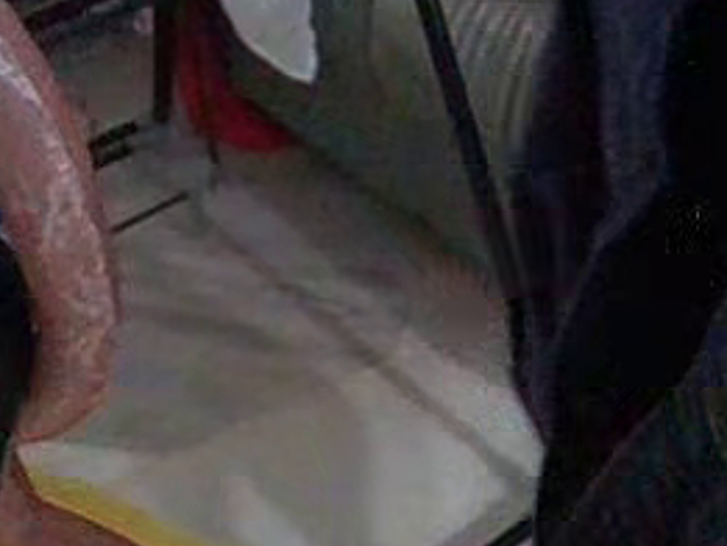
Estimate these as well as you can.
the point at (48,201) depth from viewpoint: 7.5 centimeters
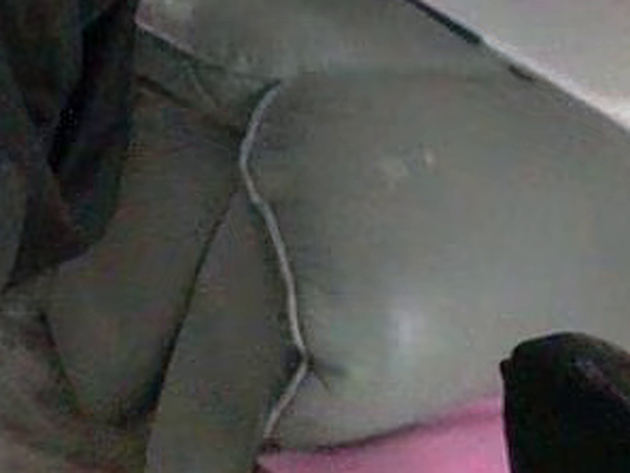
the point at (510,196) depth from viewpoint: 51.8 centimeters
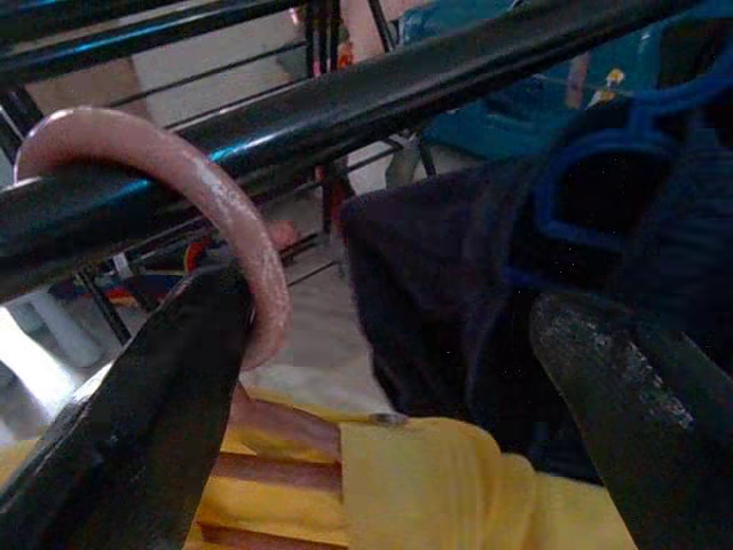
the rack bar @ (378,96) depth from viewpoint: 12.3 centimeters
